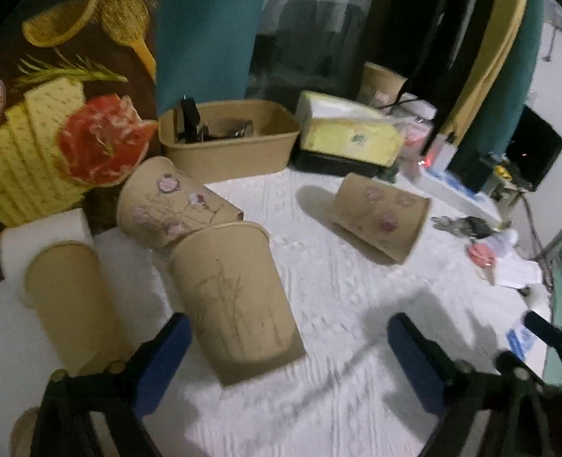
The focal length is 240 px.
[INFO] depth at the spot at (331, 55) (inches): 30.9
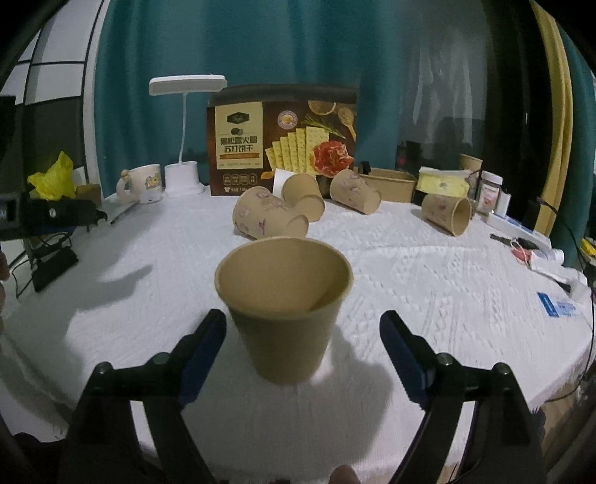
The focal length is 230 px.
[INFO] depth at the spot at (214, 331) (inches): 3.8
